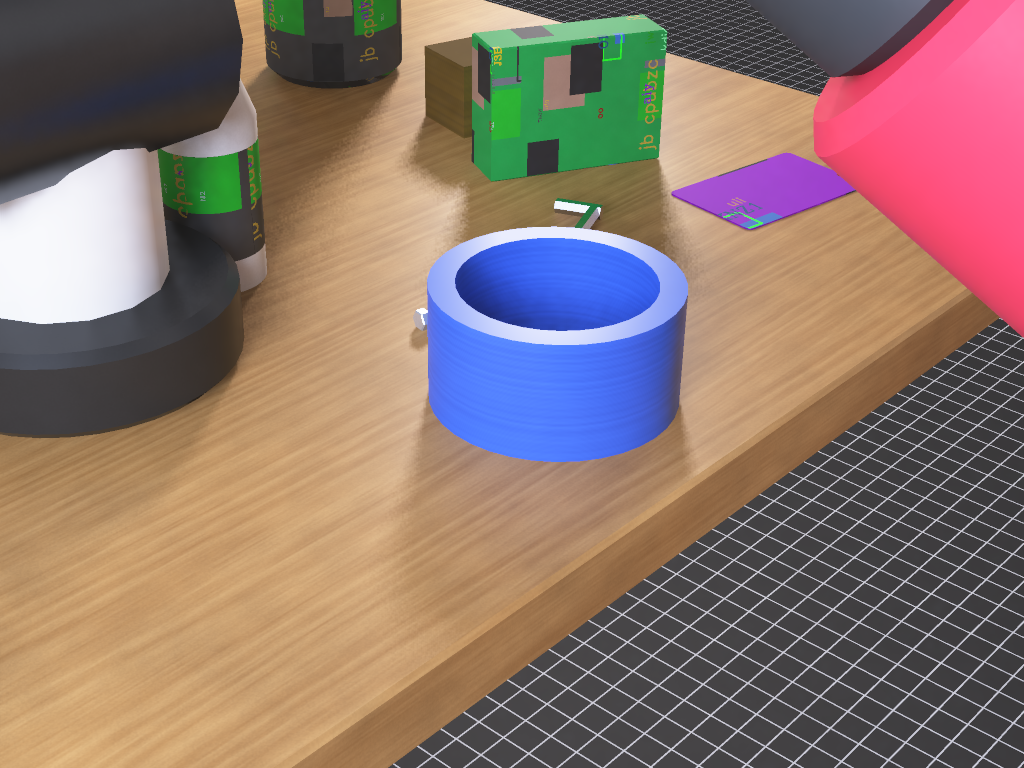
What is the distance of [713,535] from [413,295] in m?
0.93

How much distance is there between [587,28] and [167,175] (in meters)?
0.24

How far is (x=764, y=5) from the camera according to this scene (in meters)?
0.26

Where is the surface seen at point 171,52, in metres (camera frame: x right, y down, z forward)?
(-0.118, -0.115, 0.552)

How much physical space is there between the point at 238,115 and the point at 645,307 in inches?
7.27

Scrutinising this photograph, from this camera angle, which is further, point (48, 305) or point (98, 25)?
point (48, 305)

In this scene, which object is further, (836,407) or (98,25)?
(836,407)

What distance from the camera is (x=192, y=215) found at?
0.66 metres

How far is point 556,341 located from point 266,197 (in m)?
0.27

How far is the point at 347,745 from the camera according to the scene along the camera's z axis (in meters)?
0.46

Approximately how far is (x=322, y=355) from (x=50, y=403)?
0.11 meters

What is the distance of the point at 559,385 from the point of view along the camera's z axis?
555mm

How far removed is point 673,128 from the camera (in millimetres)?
854

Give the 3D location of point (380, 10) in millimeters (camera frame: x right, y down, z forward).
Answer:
(-73, -207, 883)

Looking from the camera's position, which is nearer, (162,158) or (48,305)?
(48,305)

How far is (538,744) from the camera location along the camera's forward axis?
130.2cm

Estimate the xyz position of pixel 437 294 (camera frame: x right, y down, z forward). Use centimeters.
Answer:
(-2.7, -3.3, 57.8)

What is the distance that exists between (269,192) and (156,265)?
180 mm

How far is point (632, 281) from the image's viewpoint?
0.61m

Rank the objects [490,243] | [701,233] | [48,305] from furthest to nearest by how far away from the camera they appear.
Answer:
1. [701,233]
2. [490,243]
3. [48,305]

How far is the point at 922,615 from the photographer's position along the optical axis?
145.5 cm

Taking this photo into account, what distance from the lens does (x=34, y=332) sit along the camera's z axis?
22.66 inches

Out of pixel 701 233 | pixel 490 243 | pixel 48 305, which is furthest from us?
pixel 701 233
